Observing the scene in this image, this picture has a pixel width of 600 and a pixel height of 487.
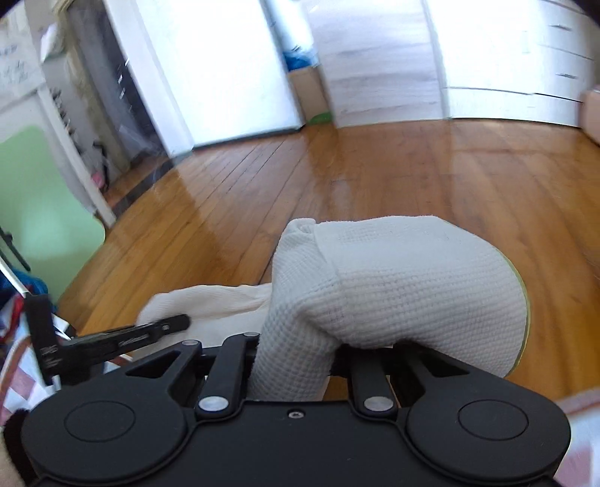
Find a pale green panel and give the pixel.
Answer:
(34, 210)

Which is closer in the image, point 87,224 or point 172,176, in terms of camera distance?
point 87,224

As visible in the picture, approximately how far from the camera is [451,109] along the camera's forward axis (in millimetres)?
820

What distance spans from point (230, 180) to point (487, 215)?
755 millimetres

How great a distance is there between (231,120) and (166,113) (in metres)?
0.447

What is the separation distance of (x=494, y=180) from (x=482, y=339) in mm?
616

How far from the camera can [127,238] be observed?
32.97 inches

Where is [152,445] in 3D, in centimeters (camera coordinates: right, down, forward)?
(-2.7, 3.6, 3.9)

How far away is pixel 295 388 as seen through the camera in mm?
83

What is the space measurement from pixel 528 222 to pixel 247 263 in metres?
0.553

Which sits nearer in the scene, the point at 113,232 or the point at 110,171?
the point at 113,232

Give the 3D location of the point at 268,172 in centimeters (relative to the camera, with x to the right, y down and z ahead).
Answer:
(-7.6, -26.2, 84.3)

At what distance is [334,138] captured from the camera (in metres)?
0.932

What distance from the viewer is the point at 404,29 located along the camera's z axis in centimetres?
66.4

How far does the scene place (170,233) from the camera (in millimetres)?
741

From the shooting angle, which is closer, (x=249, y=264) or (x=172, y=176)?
(x=249, y=264)

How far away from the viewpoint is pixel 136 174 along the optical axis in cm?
162.7

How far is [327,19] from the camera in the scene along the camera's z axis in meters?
0.726
